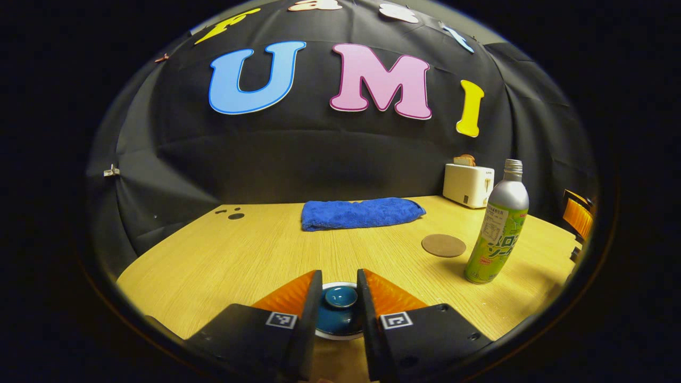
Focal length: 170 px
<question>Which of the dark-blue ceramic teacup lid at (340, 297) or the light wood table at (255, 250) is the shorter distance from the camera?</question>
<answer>The dark-blue ceramic teacup lid.</answer>
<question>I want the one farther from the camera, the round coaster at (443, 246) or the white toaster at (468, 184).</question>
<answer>The white toaster.</answer>
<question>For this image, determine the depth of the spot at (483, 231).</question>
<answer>Approx. 15.9 cm.</answer>
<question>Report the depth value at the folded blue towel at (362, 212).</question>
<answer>Approx. 42.9 cm.</answer>
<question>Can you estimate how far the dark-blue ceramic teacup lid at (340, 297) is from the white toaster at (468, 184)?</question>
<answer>Approx. 57.1 cm.</answer>
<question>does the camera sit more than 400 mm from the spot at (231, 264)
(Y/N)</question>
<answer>N.</answer>
